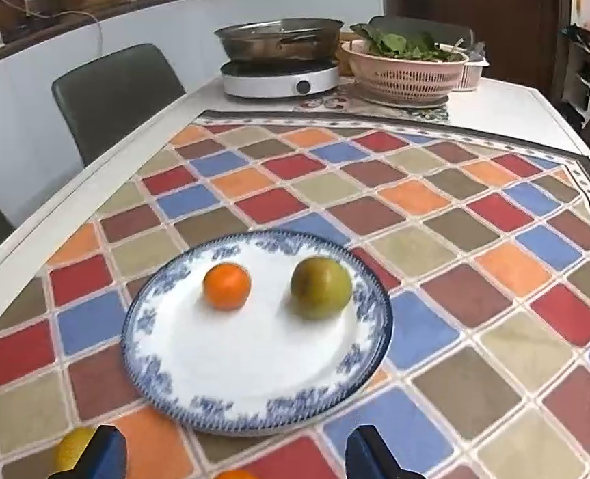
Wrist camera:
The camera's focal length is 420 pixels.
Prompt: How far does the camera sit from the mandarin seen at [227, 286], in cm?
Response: 33.3cm

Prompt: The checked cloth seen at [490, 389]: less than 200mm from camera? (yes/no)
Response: no

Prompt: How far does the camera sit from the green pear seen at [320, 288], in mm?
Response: 313mm

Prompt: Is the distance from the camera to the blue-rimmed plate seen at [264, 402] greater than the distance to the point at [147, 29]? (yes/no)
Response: no

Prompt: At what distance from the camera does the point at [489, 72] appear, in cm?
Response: 206.5cm

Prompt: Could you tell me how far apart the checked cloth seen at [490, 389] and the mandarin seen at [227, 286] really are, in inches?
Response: 8.7in

